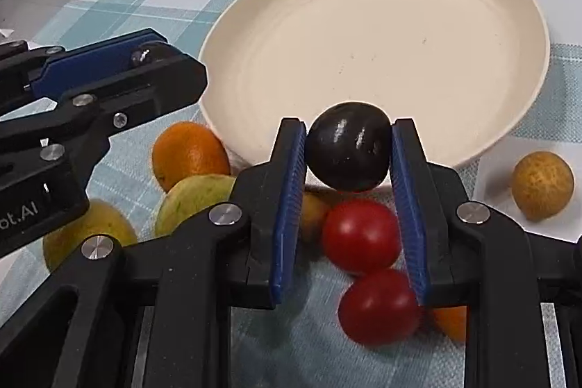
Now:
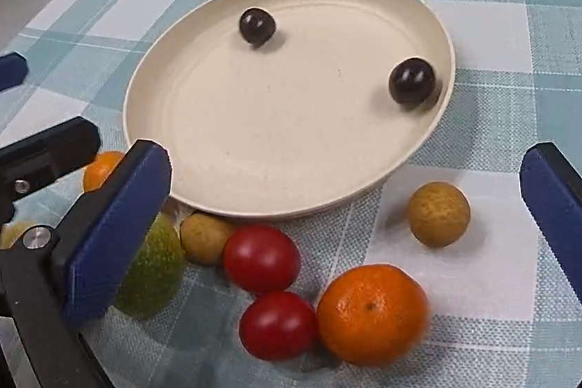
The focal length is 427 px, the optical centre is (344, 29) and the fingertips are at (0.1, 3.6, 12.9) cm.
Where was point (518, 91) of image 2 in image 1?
out of view
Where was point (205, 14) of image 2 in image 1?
out of view
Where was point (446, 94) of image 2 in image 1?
[544, 66]
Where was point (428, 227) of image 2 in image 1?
[536, 196]
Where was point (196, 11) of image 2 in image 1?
out of view
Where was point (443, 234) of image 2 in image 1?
[550, 204]
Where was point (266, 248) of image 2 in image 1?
[369, 223]
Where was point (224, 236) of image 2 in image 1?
[319, 212]
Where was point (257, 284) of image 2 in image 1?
[359, 263]
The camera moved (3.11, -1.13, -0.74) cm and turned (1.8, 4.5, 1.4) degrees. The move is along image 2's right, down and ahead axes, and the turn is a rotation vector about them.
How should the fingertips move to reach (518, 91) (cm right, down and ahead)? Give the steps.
Same point in image 1: out of view, so can't triangulate
Depth: about 22.7 cm
Right of the camera: about 9.9 cm
Down from the camera: about 3.6 cm
Offset = (right, down, depth) - fingertips = (9.9, 3.6, 22.7) - (0.1, 3.6, 12.9) = (9.8, 0.0, 9.8) cm
Between the fingers? no
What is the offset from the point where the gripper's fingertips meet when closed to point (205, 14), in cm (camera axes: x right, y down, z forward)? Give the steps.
Same point in image 1: out of view, so can't triangulate
Depth: about 29.9 cm
Right of the camera: about -10.2 cm
Down from the camera: about -1.1 cm
Offset = (right, down, depth) - fingertips = (-10.2, -1.1, 29.9) - (0.1, 3.6, 12.9) = (-10.3, -4.7, 17.0) cm
Between the fingers? no
